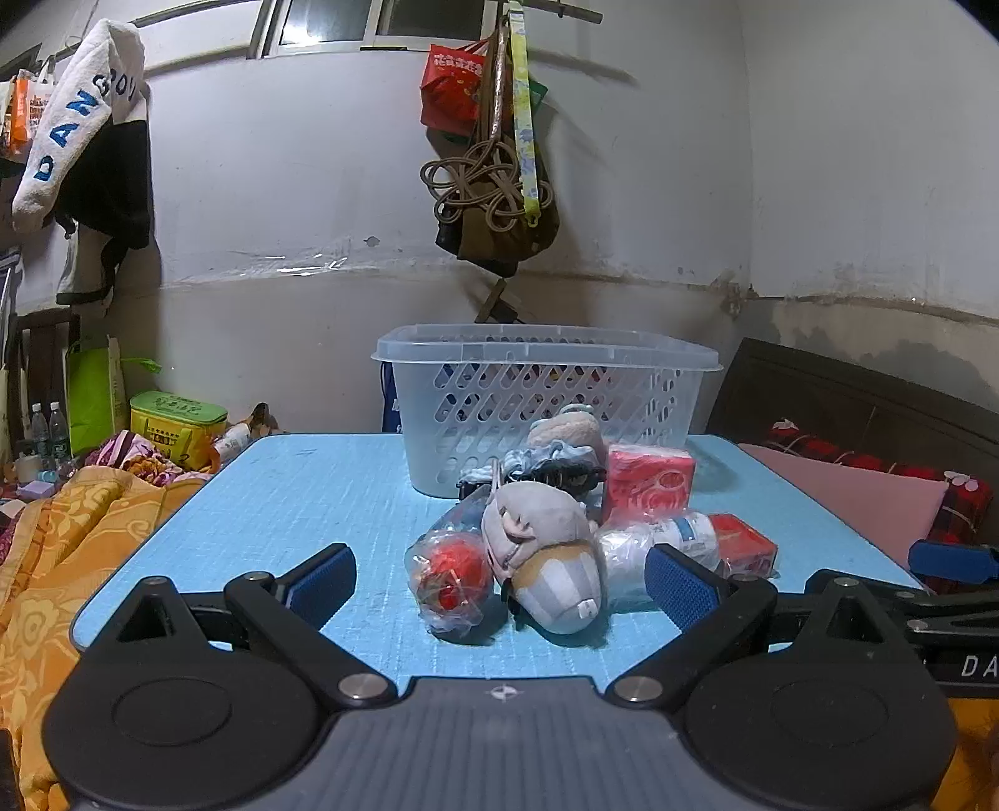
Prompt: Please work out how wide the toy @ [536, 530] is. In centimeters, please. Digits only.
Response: 5.0

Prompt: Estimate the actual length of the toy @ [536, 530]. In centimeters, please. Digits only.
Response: 7.5

